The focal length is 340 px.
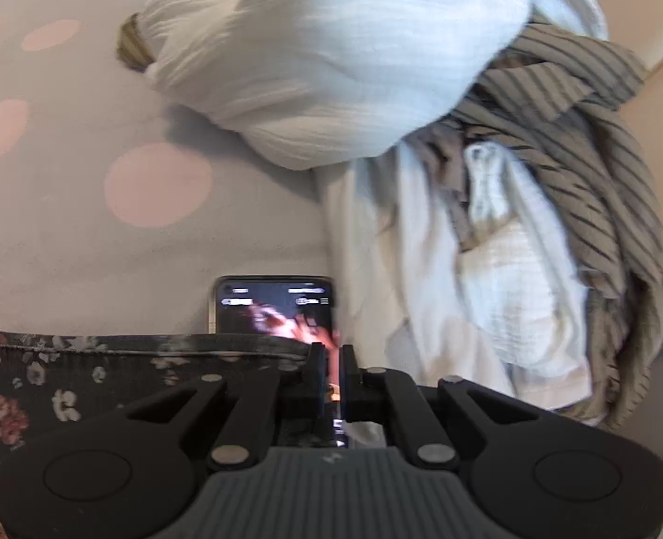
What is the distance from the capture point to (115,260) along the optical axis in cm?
18.5

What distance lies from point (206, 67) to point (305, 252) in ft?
0.43

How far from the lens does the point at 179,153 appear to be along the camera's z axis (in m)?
0.23

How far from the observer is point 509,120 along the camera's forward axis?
17.5 cm

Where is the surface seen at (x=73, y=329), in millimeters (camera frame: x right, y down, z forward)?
(-149, 34, 161)

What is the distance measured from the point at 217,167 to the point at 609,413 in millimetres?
422

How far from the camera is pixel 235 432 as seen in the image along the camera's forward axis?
6.3cm

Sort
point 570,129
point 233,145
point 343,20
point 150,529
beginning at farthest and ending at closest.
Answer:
point 233,145
point 570,129
point 343,20
point 150,529

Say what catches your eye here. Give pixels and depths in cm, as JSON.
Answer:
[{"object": "striped grey garment", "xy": [597, 151], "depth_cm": 17.0}, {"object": "white garment", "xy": [340, 56], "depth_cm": 14.5}, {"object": "lit phone", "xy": [272, 305], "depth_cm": 19.7}, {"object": "floral jeans", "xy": [59, 384], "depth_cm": 14.5}]

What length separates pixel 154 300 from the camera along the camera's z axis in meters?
0.19

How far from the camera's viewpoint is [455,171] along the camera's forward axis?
189 millimetres

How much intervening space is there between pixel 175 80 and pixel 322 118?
8.9 cm

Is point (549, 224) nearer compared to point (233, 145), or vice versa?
point (549, 224)

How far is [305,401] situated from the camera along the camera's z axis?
0.09 meters

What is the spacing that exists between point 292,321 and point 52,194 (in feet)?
0.62

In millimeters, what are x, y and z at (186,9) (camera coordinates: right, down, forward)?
(-82, -147, 145)

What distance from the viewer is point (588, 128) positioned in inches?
6.61

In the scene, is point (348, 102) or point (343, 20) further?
point (348, 102)
